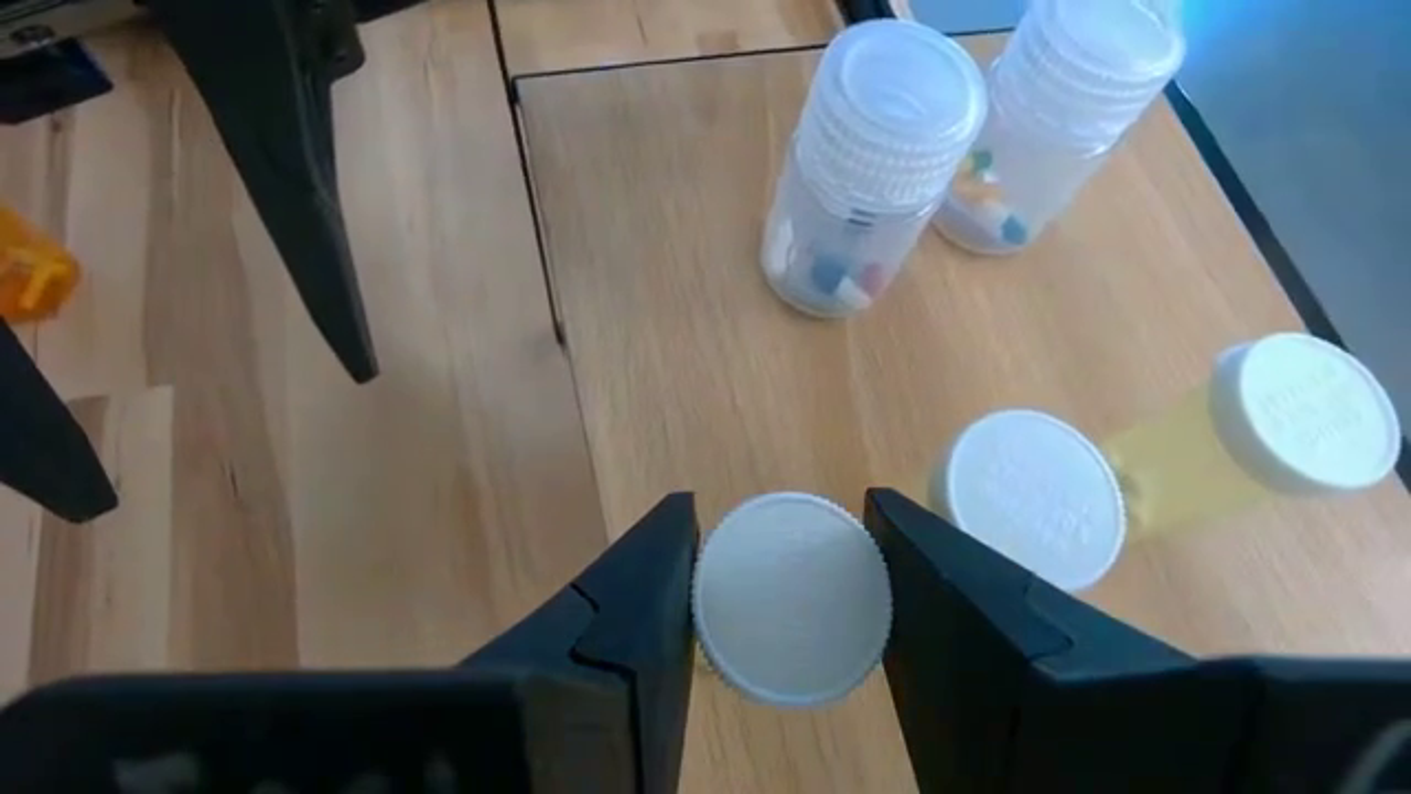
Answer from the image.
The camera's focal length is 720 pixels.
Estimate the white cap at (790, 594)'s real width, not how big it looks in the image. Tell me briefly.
The white cap at (790, 594) has a width of 2.4 centimetres.
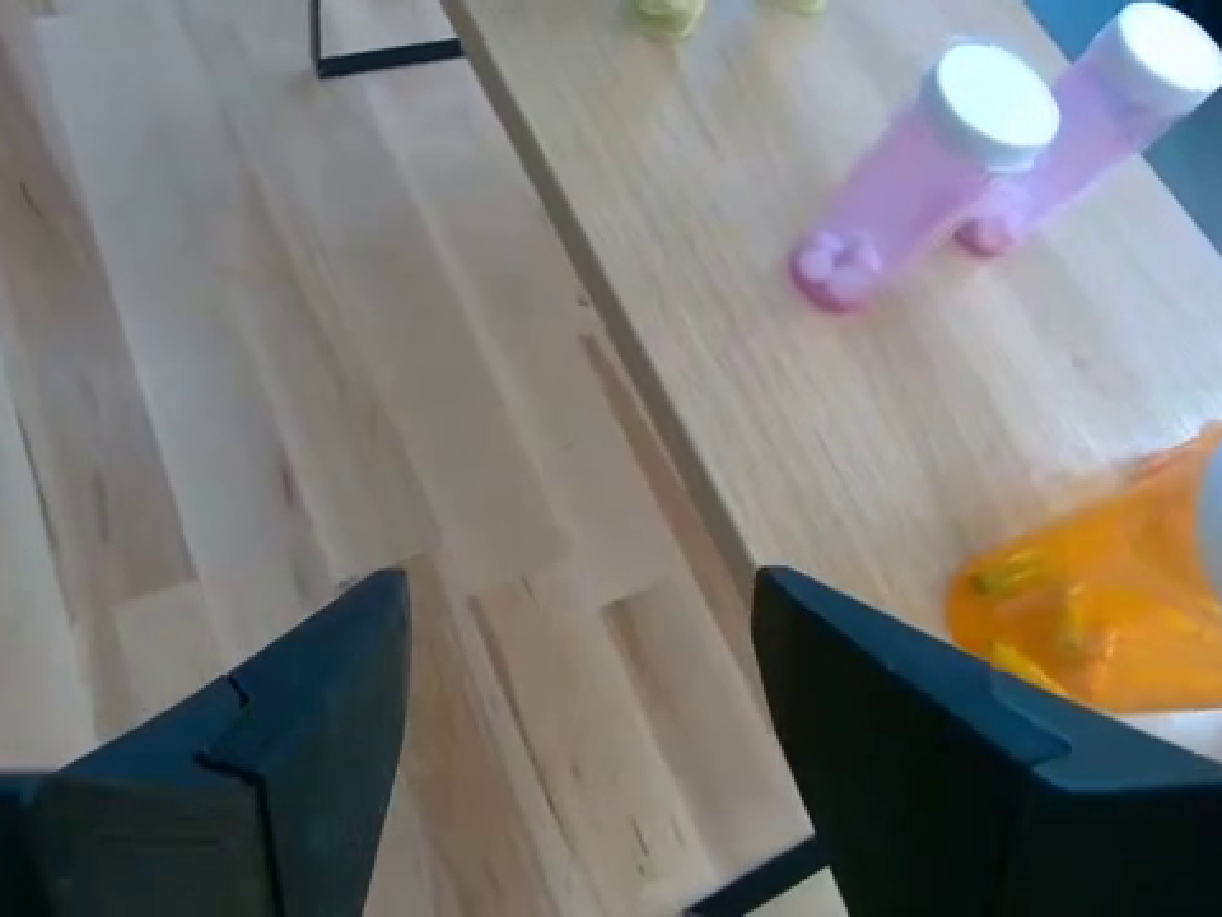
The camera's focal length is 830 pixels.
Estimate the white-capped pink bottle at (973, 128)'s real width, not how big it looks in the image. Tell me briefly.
The white-capped pink bottle at (973, 128) has a width of 2.5 centimetres.
